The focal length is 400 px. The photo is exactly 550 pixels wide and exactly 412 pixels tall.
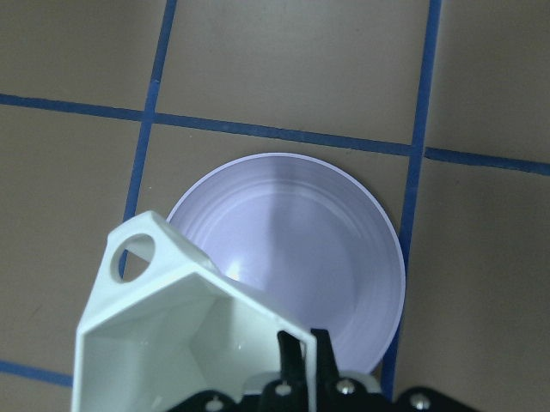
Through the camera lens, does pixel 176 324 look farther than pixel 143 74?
No

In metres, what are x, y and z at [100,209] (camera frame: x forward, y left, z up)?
(0.354, 0.159, -0.004)

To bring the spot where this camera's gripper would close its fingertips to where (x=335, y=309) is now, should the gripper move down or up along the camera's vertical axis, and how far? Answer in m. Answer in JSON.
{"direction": "down", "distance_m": 0.025}

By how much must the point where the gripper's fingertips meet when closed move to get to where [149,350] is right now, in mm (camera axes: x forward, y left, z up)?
(26, 73, -10)

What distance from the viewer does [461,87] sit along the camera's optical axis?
1.090ft

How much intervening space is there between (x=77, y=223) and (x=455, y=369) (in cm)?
34.1

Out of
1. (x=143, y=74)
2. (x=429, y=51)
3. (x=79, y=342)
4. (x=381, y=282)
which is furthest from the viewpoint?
(x=143, y=74)

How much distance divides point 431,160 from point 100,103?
11.67 inches

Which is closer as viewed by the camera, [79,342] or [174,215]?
[79,342]

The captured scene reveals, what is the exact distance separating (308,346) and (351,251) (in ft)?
0.610

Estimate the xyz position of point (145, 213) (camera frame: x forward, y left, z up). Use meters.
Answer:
(0.212, 0.071, -0.004)

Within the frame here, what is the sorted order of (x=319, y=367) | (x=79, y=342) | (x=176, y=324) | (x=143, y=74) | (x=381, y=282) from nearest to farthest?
(x=319, y=367) < (x=79, y=342) < (x=176, y=324) < (x=381, y=282) < (x=143, y=74)

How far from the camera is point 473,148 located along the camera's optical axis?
1.071 feet

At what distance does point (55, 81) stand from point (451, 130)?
35.7 centimetres

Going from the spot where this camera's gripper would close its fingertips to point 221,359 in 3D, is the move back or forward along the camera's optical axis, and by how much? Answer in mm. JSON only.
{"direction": "forward", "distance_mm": 58}

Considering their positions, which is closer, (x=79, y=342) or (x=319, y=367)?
(x=319, y=367)

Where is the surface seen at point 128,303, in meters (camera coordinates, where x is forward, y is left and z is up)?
(0.163, 0.062, -0.040)

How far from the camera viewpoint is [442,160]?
328 millimetres

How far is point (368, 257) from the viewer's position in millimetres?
316

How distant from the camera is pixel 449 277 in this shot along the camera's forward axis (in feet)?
1.045

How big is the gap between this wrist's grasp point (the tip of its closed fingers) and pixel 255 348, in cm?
6.1

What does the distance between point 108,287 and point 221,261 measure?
16.2 cm

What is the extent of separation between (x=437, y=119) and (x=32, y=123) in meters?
0.363

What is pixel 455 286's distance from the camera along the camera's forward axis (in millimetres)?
318

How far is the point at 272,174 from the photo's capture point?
324mm

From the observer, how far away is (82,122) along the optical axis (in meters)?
0.363

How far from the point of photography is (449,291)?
318mm
